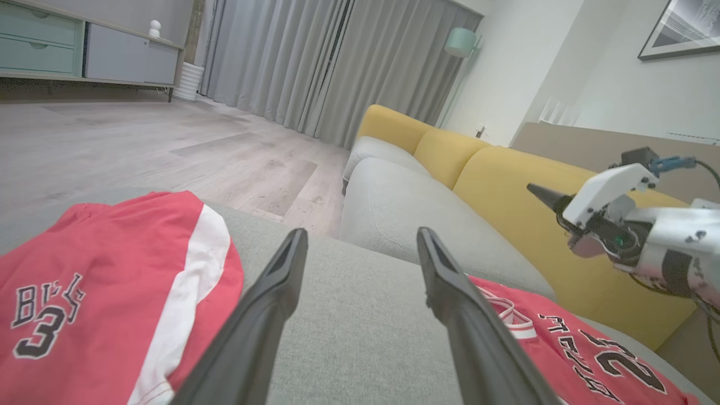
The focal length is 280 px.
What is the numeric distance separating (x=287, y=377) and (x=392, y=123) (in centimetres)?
275.8

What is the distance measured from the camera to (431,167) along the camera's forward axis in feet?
6.917

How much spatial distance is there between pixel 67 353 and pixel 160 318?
0.052 meters

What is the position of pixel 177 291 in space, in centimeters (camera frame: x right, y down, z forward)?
(-14.5, 6.1, 21.5)

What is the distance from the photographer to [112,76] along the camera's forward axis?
172.3 cm

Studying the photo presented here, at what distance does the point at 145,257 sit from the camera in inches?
9.59

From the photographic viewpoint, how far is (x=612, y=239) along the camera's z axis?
0.998 ft

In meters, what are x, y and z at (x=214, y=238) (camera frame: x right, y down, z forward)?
(-0.154, 0.024, 0.288)

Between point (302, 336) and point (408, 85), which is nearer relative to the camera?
point (302, 336)

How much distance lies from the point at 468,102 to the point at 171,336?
307.5 centimetres

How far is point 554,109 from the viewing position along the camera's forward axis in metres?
1.680

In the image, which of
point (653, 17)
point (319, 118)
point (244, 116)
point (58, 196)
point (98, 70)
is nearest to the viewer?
point (58, 196)

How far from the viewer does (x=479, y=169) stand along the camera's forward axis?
1487 mm

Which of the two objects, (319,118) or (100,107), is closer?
(100,107)

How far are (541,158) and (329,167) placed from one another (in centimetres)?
162.7

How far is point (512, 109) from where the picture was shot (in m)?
1.928

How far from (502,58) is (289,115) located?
7.881ft

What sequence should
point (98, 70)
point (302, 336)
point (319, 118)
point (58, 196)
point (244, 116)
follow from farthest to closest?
point (319, 118) → point (244, 116) → point (98, 70) → point (58, 196) → point (302, 336)

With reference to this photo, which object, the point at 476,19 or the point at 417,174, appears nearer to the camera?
the point at 417,174

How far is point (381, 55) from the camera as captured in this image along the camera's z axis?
328.2 centimetres

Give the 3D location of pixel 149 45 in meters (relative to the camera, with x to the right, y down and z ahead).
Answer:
(-1.538, -1.243, 1.932)

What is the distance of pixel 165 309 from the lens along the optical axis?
20.0 centimetres

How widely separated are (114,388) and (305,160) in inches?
91.14
